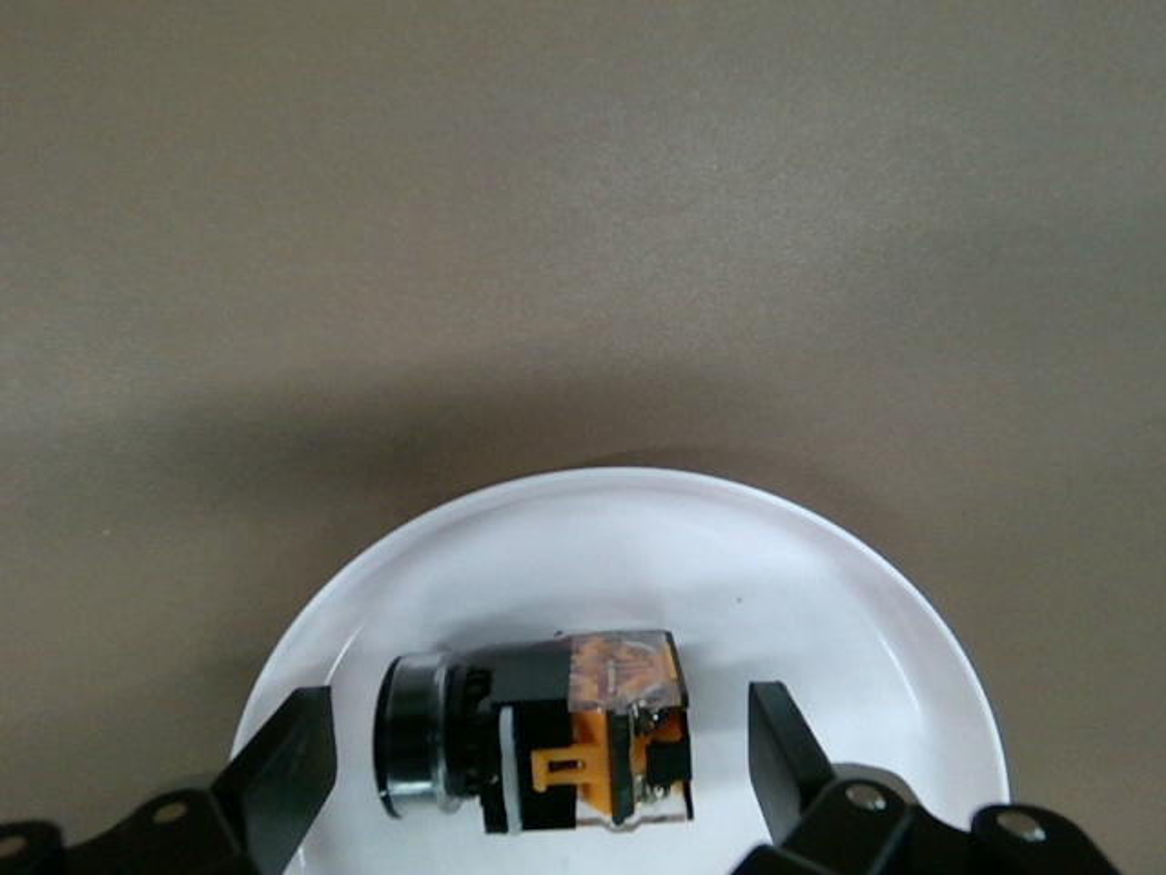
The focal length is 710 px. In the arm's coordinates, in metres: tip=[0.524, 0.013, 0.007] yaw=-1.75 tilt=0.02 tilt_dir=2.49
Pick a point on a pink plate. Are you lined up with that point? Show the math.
Pink plate: at (729, 547)
Going straight down, the gripper lands at: (540, 697)
Offset right in the image ≈ 0.045 m
Offset up in the image ≈ 0.034 m
Image right, in the arm's axes = (cos(yaw), sin(yaw)) = (cos(-1.75), sin(-1.75)) = (-0.178, -0.984)
Image up, in the arm's axes = (-sin(yaw), cos(yaw)) = (0.984, -0.178)
Move = offset right · image right + offset up · image up = 0.045 · (-0.178, -0.984) + 0.034 · (0.984, -0.178) = (0.025, -0.050) m
New position = tip + move = (0.524, 0.013) + (0.025, -0.050) = (0.549, -0.037) m
Distance to move = √(0.025² + (-0.050)²) = 0.056 m
Lined up (within 0.02 m)? 0.056 ≥ 0.02, so no
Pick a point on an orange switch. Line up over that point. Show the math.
Orange switch: at (547, 730)
Going straight down, the gripper lands at: (540, 697)
Offset right in the image ≈ 0.003 m
Offset up in the image ≈ 0.003 m
Image right, in the arm's axes = (cos(yaw), sin(yaw)) = (cos(-1.75), sin(-1.75)) = (-0.178, -0.984)
Image up, in the arm's axes = (-sin(yaw), cos(yaw)) = (0.984, -0.178)
Move = offset right · image right + offset up · image up = 0.003 · (-0.178, -0.984) + 0.003 · (0.984, -0.178) = (0.002, -0.003) m
New position = tip + move = (0.524, 0.013) + (0.002, -0.003) = (0.526, 0.010) m
Distance to move = √(0.002² + (-0.003)²) = 0.004 m
Lined up to begin with (within 0.02 m)? 0.004 < 0.02, so yes
